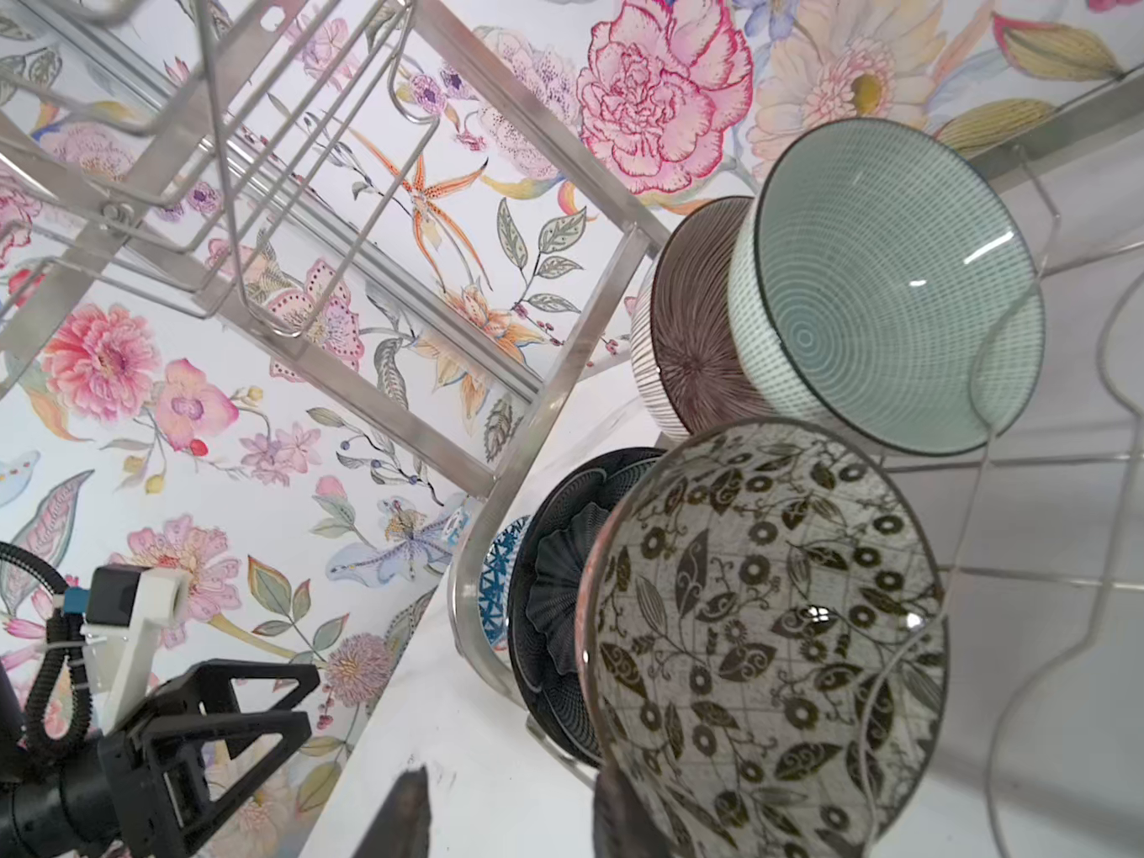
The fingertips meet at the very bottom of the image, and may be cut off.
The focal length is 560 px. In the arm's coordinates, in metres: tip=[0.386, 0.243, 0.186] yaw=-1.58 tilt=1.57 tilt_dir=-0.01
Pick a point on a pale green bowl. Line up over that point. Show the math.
Pale green bowl: pixel (880, 257)
Where the gripper would land: below the image
Gap right in the image ≈ 0.143 m
Gap up in the image ≈ 0.172 m
Image right, in the arm's axes = (cos(yaw), sin(yaw)) = (cos(-1.58), sin(-1.58)) = (-0.009, -1.000)
Image up, in the arm's axes = (-sin(yaw), cos(yaw)) = (1.000, -0.009)
Move = gap right * image right + gap up * image up = 0.143 * (-0.009, -1.000) + 0.172 * (1.000, -0.009) = (0.171, -0.145) m
Target = tip + move = (0.386, 0.243) + (0.171, -0.145) = (0.557, 0.098) m
Distance to move = sqrt(0.171^2 + (-0.145)^2) = 0.224 m
Lined up already (within 0.02 m)? 0.224 >= 0.02, so no
